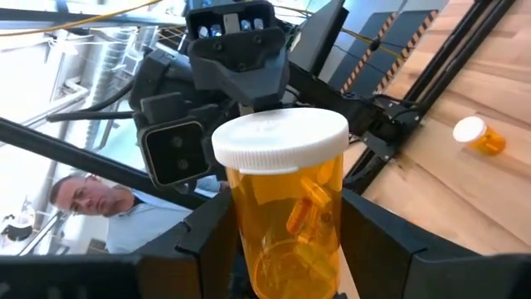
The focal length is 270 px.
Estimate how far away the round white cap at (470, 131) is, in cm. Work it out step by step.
Actual size ~ 4.0 cm
Opposite edges: (463, 118), (474, 139)
Size in pixels = sqrt((474 - 463)**2 + (139 - 118)**2) = 24 px
Depth = focal length * actual size / size in pixels = 270 * 4.0 / 24 = 45.0 cm
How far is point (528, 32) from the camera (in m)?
0.475
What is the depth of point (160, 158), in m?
0.197
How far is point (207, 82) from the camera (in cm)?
16.2
